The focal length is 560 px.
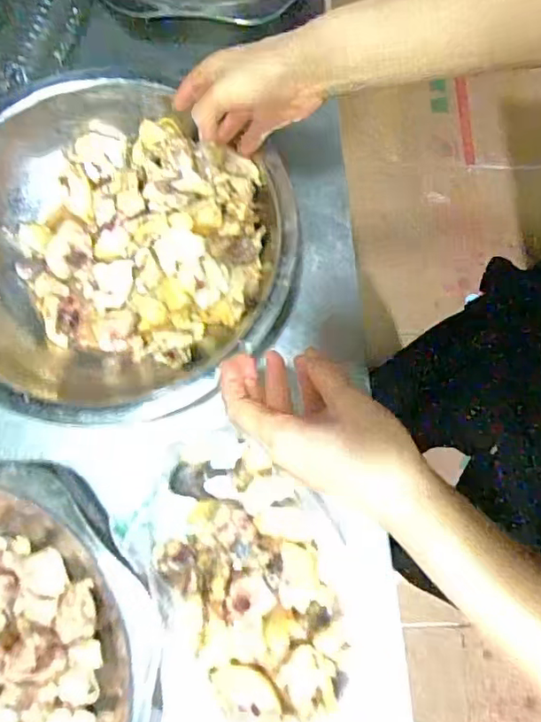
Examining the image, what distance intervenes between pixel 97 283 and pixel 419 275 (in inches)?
44.04

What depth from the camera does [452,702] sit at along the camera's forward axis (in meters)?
1.32

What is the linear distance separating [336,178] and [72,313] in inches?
12.37

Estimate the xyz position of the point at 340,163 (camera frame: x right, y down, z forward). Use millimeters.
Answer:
(79, -224, 615)

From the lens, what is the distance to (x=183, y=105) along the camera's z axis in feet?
1.60

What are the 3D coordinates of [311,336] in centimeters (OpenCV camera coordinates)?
(4.3, -2.8, 58.0)

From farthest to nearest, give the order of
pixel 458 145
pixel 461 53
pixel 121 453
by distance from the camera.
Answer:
pixel 458 145 → pixel 121 453 → pixel 461 53

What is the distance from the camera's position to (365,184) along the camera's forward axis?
152.5 centimetres

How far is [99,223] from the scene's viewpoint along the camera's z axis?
0.58 metres

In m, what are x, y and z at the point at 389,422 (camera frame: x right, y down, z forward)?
(0.069, 0.034, 0.330)

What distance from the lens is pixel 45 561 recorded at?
0.50 meters

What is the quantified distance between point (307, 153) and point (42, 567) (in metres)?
0.48

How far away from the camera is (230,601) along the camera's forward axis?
0.49m

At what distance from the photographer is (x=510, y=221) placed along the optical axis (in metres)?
1.62

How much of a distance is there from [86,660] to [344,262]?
0.42m

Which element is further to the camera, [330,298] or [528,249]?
[528,249]

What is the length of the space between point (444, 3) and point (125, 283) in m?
0.37

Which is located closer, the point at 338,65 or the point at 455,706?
the point at 338,65

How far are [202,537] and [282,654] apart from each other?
114 millimetres

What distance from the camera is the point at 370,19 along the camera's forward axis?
35.3 cm

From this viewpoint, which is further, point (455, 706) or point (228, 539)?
point (455, 706)

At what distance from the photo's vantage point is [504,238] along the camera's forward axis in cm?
160.2

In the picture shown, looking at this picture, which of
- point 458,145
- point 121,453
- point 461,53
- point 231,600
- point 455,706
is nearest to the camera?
point 461,53
